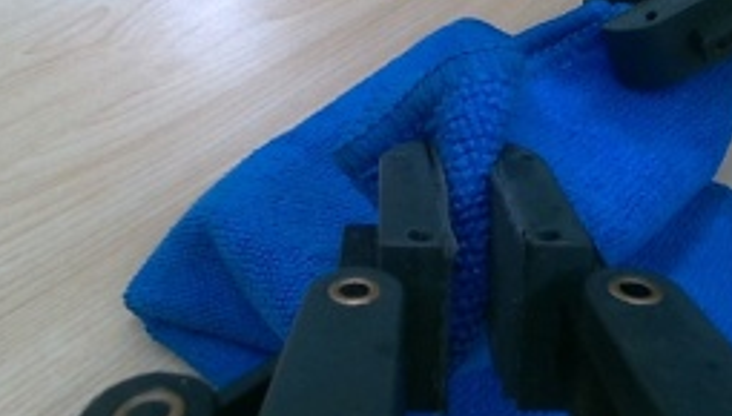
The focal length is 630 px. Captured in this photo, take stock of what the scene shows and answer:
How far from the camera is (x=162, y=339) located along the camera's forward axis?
16.4 centimetres

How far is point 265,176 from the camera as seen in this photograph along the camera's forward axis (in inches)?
5.20

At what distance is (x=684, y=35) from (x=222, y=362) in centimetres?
13.0

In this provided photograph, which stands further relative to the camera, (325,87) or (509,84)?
(325,87)

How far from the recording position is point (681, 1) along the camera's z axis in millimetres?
138

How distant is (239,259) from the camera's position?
11.5 cm

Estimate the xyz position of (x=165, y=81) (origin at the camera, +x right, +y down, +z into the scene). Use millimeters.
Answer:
(-73, -46, 226)

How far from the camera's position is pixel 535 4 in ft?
0.859

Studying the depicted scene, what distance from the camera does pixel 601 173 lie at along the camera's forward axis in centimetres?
11.1

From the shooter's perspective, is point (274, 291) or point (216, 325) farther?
point (216, 325)

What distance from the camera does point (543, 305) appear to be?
0.072 m

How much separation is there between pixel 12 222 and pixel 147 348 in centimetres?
6.2

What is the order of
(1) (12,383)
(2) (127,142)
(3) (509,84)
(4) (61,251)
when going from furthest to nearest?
(2) (127,142) > (4) (61,251) > (1) (12,383) > (3) (509,84)

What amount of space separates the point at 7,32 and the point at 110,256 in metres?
0.118

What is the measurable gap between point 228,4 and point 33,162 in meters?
0.100

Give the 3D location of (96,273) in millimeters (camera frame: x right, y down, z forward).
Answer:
(-76, 18, 180)

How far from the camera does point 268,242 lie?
11.5 centimetres
